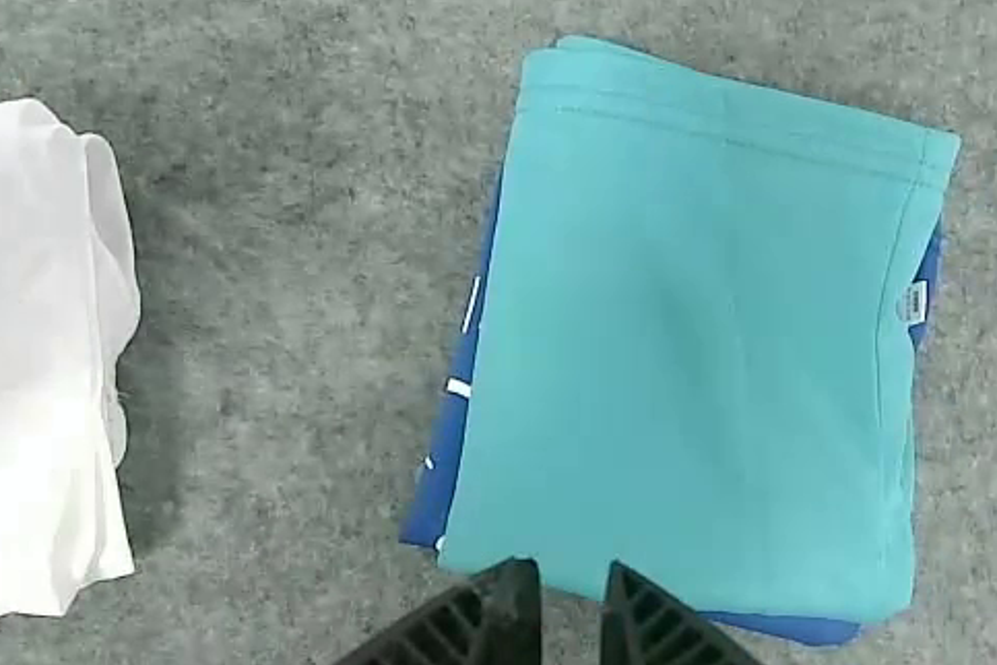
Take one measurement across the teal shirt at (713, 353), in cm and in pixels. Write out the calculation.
Real span ~ 14.3 cm
Endpoints: (470, 290), (910, 405)
Apparent span = sqrt((910 - 470)**2 + (405 - 290)**2) = 455 px
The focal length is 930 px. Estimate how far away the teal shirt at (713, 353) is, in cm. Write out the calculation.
Distance from the camera = focal length * real span / apparent span = 930 * 14.3 / 455 = 29.2 cm
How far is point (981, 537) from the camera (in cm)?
35.2
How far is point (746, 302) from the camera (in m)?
0.290
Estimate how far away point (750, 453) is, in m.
0.283
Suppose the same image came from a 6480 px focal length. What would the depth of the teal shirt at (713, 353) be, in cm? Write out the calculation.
Distance from the camera = focal length * real span / apparent span = 6480 * 14.3 / 455 = 203.7 cm
